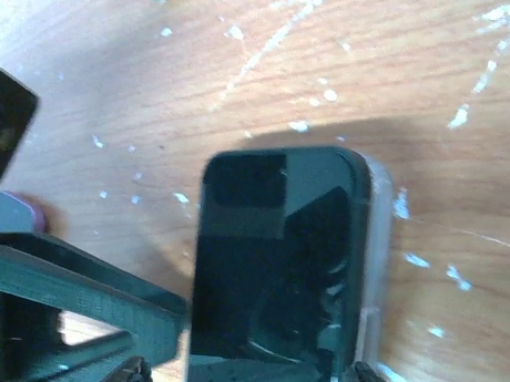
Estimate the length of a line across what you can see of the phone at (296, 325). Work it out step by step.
True size: about 6.5 cm
Edge pixels: (192, 315), (379, 333)
Size in pixels = sqrt((379 - 192)^2 + (333 - 315)^2) = 188 px
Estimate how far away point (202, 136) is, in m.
0.192
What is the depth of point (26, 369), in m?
0.170
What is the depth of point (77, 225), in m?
0.254
